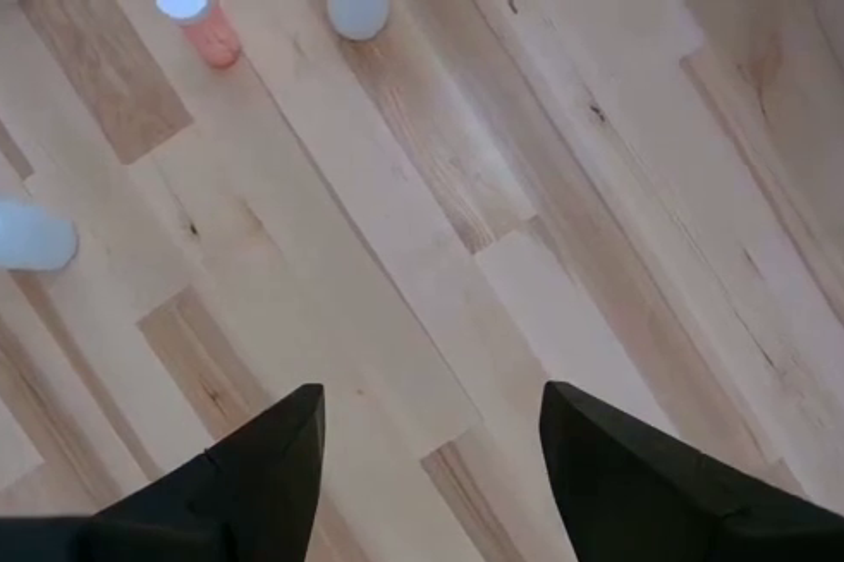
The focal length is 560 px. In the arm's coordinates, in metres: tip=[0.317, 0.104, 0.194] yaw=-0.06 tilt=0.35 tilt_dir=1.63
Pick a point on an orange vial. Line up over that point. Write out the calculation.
Orange vial: at (214, 28)
Spot straight below the gripper: (416, 342)
Gap right in the picture ≈ -0.098 m
Gap up in the picture ≈ 0.154 m
Picture right, in the arm's axes = (cos(yaw), sin(yaw)) = (cos(-0.06), sin(-0.06)) = (0.998, -0.060)
Picture up, in the arm's axes = (-sin(yaw), cos(yaw)) = (0.060, 0.998)
Move = gap right × picture right + gap up × picture up = -0.098 × (0.998, -0.060) + 0.154 × (0.060, 0.998) = (-0.089, 0.160) m
Target = tip + move = (0.317, 0.104) + (-0.089, 0.160) = (0.228, 0.264) m
Distance to move = √((-0.089)² + 0.160²) = 0.183 m
Lined up to begin with (within 0.02 m)? 0.183 ≥ 0.02, so no
